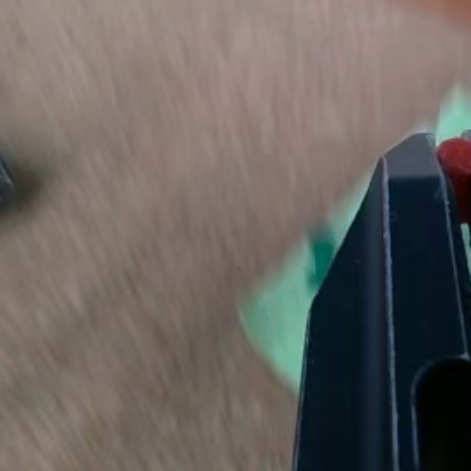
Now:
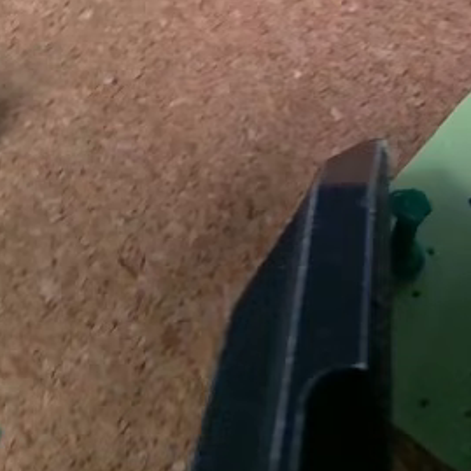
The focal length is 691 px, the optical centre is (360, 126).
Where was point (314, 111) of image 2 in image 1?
[278, 176]
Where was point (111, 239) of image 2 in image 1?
[126, 268]
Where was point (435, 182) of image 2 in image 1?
hidden
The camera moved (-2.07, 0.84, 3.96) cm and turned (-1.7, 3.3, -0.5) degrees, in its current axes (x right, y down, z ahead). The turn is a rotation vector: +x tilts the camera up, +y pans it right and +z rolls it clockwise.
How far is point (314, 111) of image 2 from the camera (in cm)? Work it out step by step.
In image 1: (278, 176)
Lens distortion: small
With the camera's turn undone = (278, 176) rotated by (1.7, -3.3, 0.5) degrees = (237, 155)
Parallax in x = 237 - 314 = -77 px
Pixels from centre = 237 - 360 = -123 px
Depth = (focal length · move right - pixels from centre · move ahead) / parallax = (691 · (-2.07) - (-123) · 3.96) / (-77) = (-1430.37 - (-487.08)) / (-77) = -943.29 / (-77) = 12.3 cm
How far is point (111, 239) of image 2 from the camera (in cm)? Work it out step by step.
In image 1: (126, 268)
Lens distortion: small
With the camera's turn undone = (126, 268) rotated by (1.7, -3.3, 0.5) degrees = (81, 247)
Parallax in x = 81 - 111 = -30 px
Pixels from centre = 81 - 360 = -279 px
Depth = (focal length · move right - pixels from centre · move ahead) / parallax = (691 · (-2.07) - (-279) · 3.96) / (-30) = (-1430.37 - (-1104.84)) / (-30) = -325.53 / (-30) = 10.9 cm
